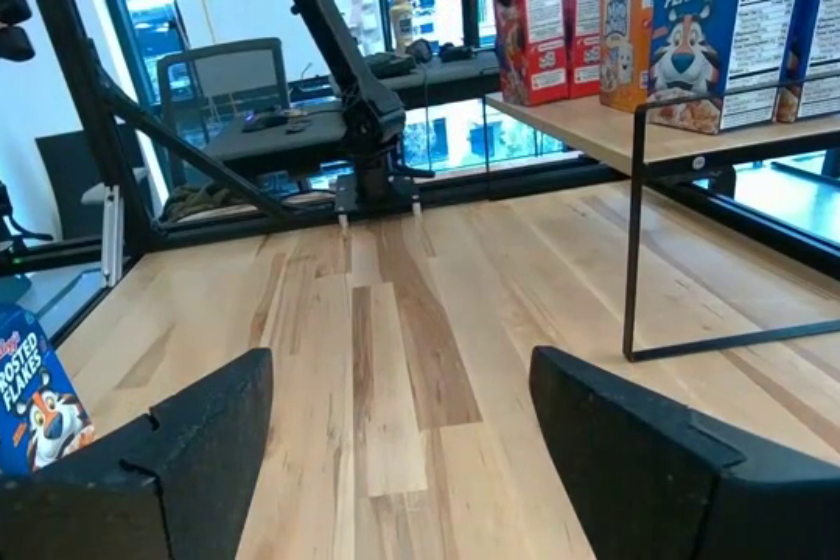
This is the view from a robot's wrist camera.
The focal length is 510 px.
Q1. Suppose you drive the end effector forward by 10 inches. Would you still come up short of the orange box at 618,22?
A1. yes

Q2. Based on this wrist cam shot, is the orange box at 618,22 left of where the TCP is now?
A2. no

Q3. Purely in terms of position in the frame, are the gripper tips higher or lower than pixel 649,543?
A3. higher

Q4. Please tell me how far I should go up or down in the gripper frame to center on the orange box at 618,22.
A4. 4.4 inches up

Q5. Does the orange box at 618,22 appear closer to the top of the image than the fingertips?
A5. yes

